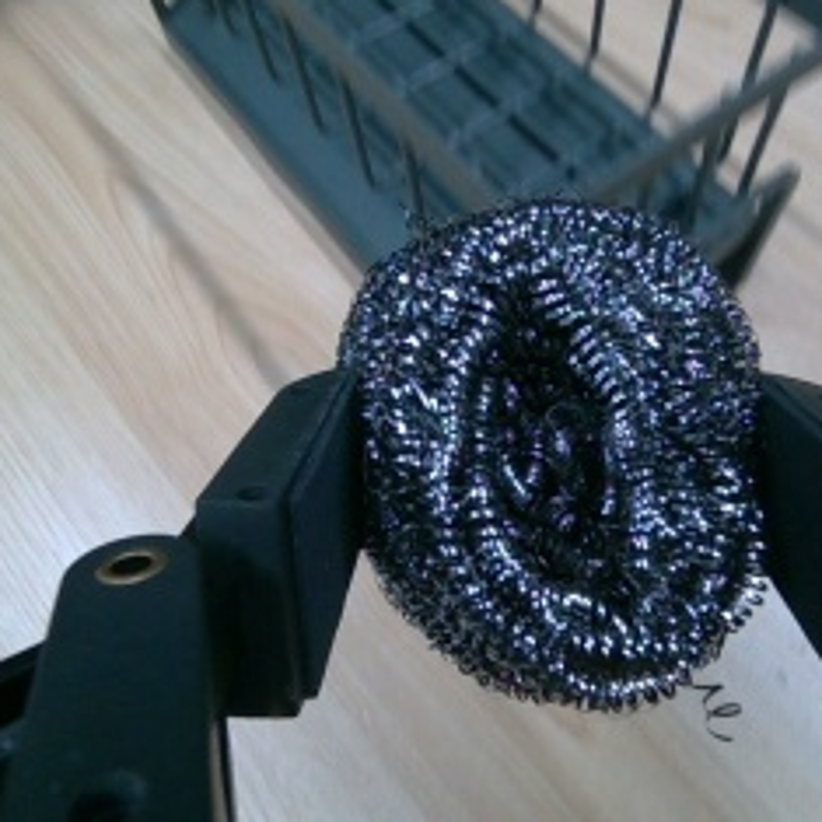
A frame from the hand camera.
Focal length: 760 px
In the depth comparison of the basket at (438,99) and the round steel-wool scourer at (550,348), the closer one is the round steel-wool scourer.
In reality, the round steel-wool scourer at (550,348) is 4.7 centimetres wide.
